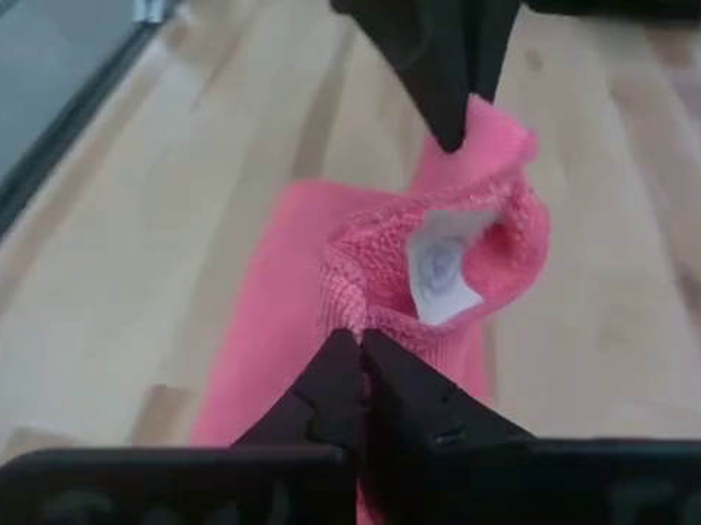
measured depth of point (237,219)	9.2 inches
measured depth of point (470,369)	7.8 inches
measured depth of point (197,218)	9.1 inches
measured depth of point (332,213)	9.4 inches
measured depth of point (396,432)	2.9 inches
